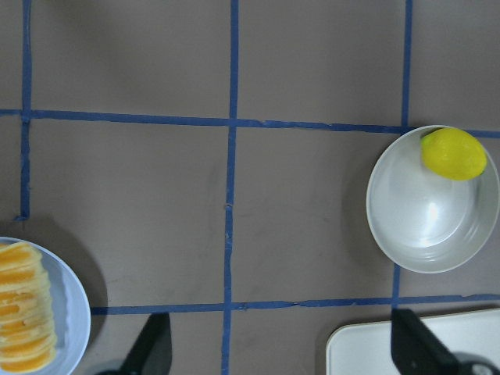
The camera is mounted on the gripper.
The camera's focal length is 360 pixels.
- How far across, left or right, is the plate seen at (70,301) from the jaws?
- left by 233 mm
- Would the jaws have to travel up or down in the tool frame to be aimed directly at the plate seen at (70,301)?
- down
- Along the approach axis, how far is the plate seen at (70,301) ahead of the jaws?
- 269 mm
